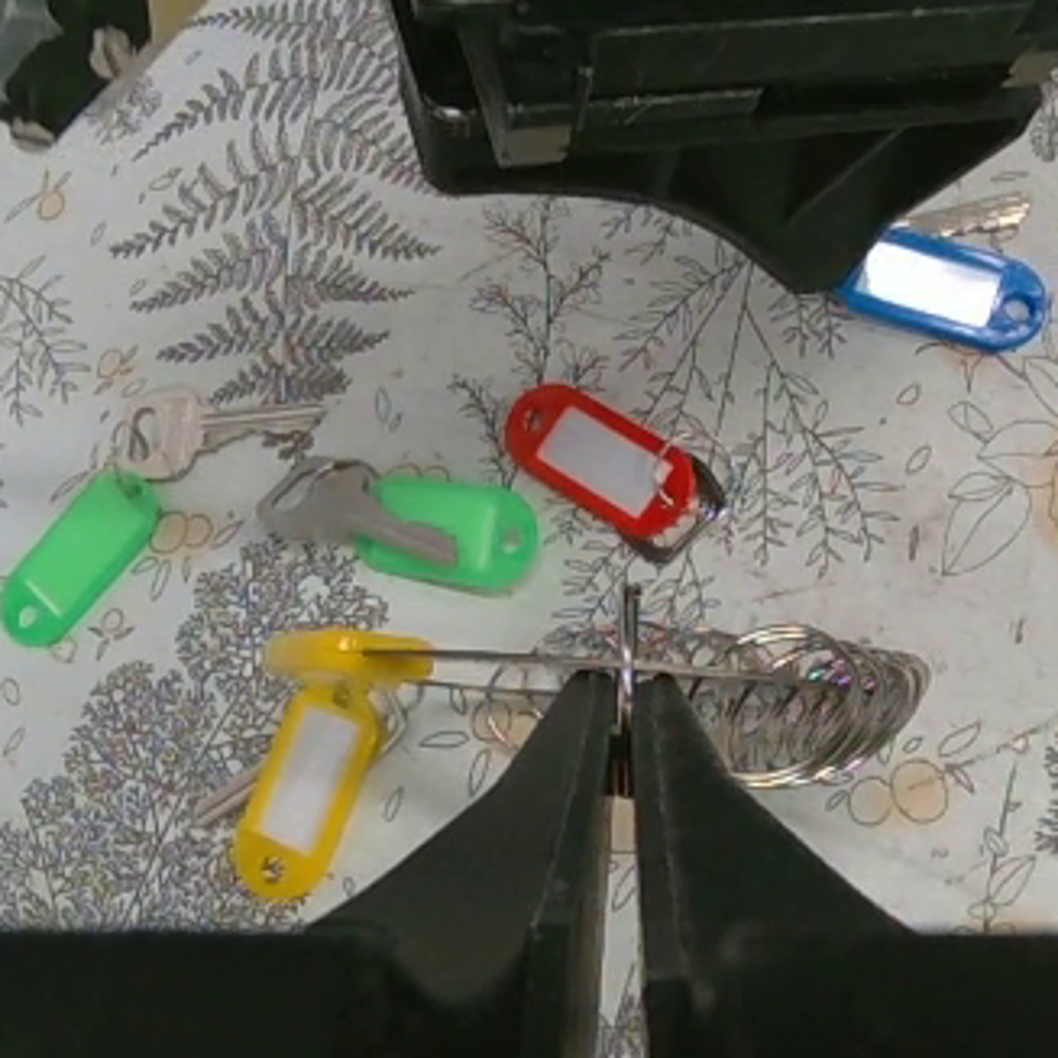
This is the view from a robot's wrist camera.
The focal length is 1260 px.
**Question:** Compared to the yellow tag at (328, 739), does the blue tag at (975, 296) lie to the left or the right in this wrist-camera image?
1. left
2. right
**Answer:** 2

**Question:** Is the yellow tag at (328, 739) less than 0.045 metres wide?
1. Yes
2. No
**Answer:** 1

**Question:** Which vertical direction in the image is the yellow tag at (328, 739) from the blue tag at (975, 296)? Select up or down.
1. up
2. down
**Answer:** 2

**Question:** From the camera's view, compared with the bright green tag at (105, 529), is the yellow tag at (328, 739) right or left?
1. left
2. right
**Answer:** 2

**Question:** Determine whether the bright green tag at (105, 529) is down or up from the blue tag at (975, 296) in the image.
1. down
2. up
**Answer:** 1

